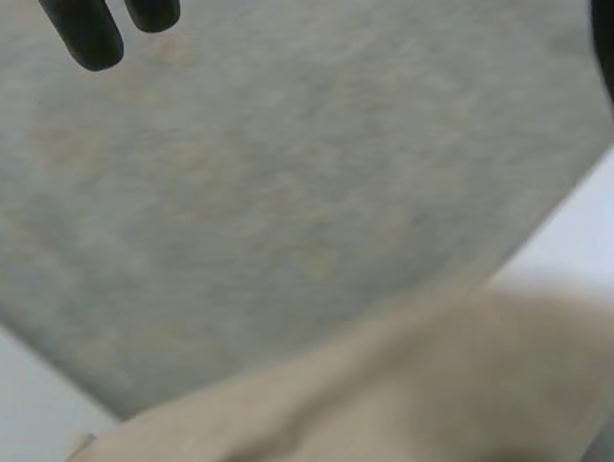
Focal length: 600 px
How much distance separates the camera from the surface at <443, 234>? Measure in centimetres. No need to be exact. Depth: 61 cm.
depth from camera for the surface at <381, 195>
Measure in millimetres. Somewhere near 607 mm.
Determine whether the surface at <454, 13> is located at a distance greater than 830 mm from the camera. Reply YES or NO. NO.
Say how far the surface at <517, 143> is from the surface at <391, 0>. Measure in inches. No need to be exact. Around 8 in.
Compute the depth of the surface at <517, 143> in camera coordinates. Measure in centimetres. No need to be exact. 60 cm or so.
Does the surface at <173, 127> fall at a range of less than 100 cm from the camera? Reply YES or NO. YES.
